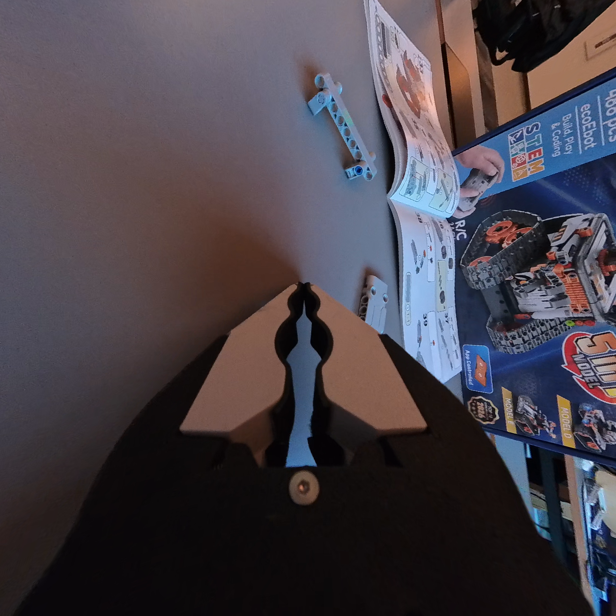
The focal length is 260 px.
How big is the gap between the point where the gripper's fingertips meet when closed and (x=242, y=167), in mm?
71

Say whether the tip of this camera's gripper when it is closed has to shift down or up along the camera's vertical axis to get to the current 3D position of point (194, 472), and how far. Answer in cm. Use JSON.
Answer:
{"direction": "down", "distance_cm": 4.9}

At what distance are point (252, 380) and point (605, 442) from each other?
1.051 ft

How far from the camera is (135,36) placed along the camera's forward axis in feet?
0.35

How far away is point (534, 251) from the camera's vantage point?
24.7 centimetres

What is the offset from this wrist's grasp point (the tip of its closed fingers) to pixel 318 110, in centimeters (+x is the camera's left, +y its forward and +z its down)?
(-0.8, 1.5, -11.5)

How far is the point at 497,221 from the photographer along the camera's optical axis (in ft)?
0.88

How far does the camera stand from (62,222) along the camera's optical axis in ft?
0.29

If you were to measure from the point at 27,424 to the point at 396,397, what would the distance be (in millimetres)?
113

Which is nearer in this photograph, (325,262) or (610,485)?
(325,262)

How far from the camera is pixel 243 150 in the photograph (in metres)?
0.14

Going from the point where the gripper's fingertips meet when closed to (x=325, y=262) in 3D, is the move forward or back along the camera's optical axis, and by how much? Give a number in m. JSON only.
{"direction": "forward", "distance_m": 0.019}

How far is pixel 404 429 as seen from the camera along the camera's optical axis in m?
0.07

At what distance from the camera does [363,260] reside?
7.86 inches

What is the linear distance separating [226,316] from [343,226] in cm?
10.9

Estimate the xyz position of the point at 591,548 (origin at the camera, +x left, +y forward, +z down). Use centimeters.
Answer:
(-147.3, 134.5, 125.1)

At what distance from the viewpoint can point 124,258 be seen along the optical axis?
0.10 meters

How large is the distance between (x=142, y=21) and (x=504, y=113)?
5606 millimetres

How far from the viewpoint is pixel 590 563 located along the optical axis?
1.28 metres

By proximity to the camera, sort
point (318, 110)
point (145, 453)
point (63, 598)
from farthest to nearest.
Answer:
point (318, 110)
point (145, 453)
point (63, 598)

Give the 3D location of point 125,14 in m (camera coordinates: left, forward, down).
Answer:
(0.074, 0.105, -0.120)

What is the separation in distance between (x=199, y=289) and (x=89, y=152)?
0.203ft

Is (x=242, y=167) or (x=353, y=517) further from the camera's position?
(x=242, y=167)

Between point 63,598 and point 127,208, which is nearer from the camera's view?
point 63,598

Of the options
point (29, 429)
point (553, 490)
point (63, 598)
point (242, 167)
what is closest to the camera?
point (63, 598)

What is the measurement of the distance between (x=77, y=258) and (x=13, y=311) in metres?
0.02

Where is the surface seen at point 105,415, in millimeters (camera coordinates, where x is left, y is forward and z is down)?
(73, 93, 39)
